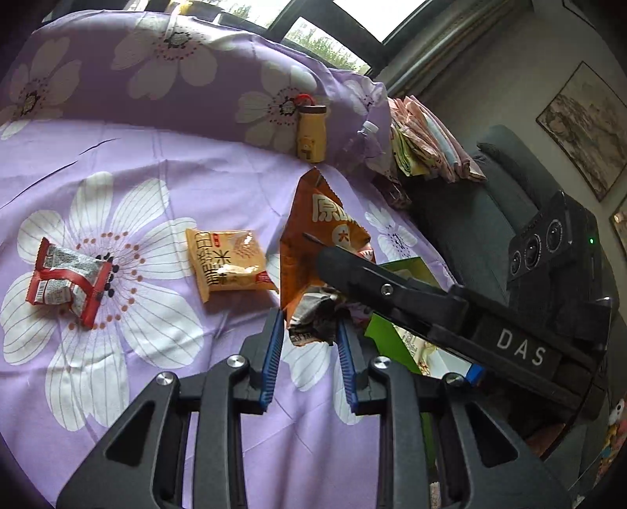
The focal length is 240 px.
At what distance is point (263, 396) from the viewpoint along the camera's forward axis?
0.220ft

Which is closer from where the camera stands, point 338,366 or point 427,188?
point 338,366

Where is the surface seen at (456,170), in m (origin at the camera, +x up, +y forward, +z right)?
(0.306, 0.707, 0.508)

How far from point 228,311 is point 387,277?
0.17m

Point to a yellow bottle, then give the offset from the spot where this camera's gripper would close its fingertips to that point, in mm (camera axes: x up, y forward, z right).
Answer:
(312, 133), offset (316, 371, -4)

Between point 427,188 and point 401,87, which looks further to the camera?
point 401,87

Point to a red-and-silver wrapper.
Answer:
(67, 280)

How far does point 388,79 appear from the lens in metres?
1.09

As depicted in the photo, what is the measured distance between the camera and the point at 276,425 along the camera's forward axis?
0.17 metres

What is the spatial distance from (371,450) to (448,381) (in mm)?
212

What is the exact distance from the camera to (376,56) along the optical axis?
1.00 metres

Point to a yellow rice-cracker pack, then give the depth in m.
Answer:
(227, 264), 0.217 m

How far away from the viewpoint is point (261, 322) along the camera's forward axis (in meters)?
0.23

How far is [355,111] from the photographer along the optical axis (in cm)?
55.4

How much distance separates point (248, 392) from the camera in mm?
66

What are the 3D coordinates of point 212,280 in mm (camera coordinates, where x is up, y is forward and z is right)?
(-21, 198, -89)

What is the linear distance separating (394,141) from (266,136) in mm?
425

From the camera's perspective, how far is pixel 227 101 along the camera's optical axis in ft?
1.27

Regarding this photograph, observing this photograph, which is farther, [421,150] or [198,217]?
[421,150]

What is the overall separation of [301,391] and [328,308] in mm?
137
